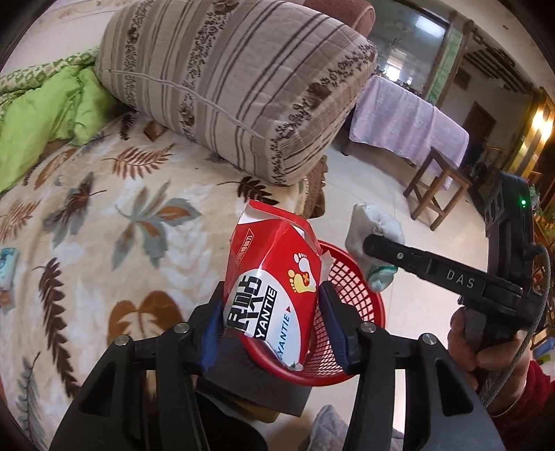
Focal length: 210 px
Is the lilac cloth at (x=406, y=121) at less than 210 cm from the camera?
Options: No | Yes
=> Yes
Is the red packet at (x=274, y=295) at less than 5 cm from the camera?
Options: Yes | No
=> No
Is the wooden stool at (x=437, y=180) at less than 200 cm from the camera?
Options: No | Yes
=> Yes
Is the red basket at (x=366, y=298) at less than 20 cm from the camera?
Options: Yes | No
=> No
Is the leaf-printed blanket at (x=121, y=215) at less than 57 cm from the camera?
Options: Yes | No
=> Yes
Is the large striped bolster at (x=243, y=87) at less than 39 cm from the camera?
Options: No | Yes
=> Yes
